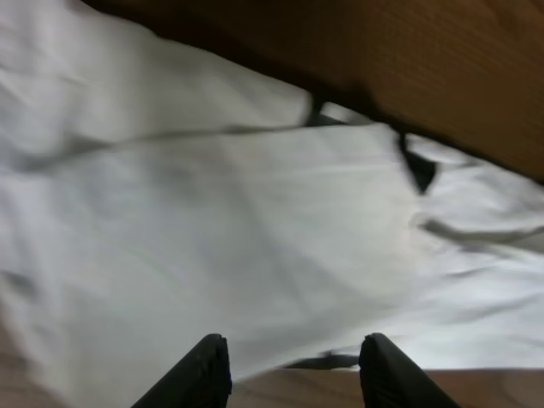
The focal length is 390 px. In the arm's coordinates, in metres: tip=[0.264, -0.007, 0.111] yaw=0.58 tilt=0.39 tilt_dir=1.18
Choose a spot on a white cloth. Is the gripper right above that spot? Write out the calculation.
White cloth: pixel (171, 219)
Going straight down, the gripper lands at: (221, 226)
Offset right in the image ≈ -0.026 m
Offset up in the image ≈ 0.005 m
Image right, in the arm's axes = (cos(yaw), sin(yaw)) = (cos(0.58), sin(0.58)) = (0.836, 0.548)
Image up, in the arm's axes = (-sin(yaw), cos(yaw)) = (-0.548, 0.836)
Move = offset right × image right + offset up × image up = -0.026 × (0.836, 0.548) + 0.005 × (-0.548, 0.836) = (-0.024, -0.010) m
Goal = tip + move = (0.264, -0.007) + (-0.024, -0.010) = (0.240, -0.017) m
Length of the move = √((-0.024)² + (-0.010)²) = 0.026 m
Lined up (within 0.02 m)? 0.026 ≥ 0.02, so no
